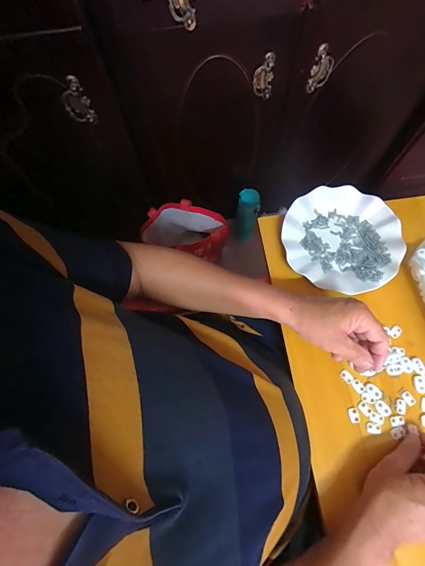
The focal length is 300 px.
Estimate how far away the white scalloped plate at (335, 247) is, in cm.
47.8
